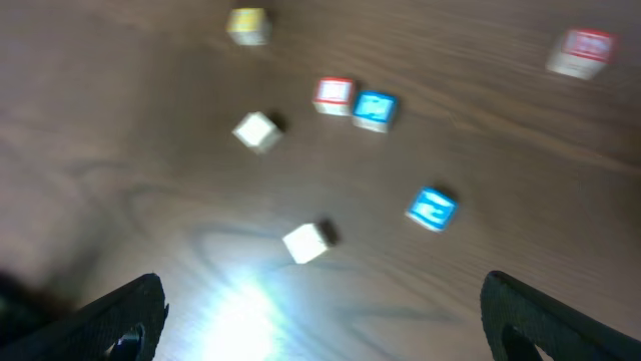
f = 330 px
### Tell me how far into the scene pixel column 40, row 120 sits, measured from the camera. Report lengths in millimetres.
466 millimetres.

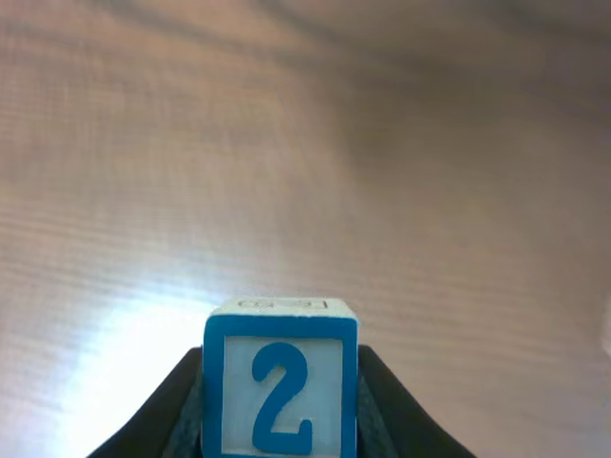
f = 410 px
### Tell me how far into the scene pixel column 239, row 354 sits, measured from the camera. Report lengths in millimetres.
78 millimetres.

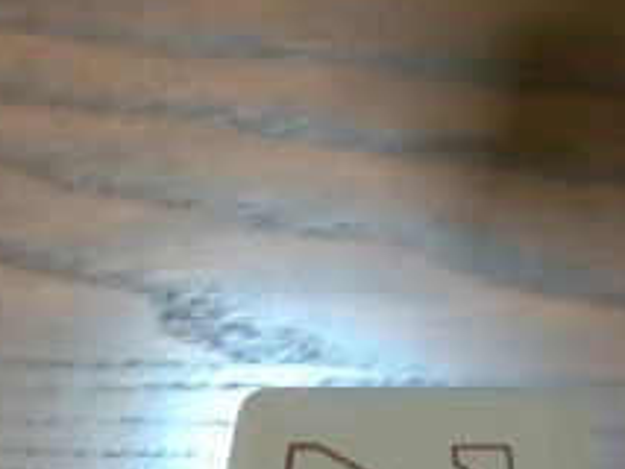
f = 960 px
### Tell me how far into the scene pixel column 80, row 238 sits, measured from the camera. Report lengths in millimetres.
153 millimetres.

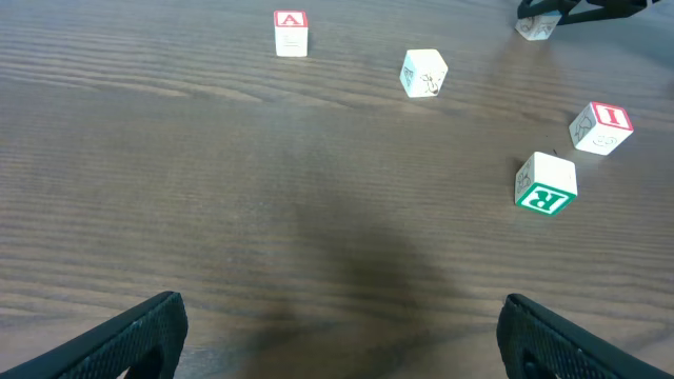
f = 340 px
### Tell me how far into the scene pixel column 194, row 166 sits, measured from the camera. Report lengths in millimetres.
246 millimetres.

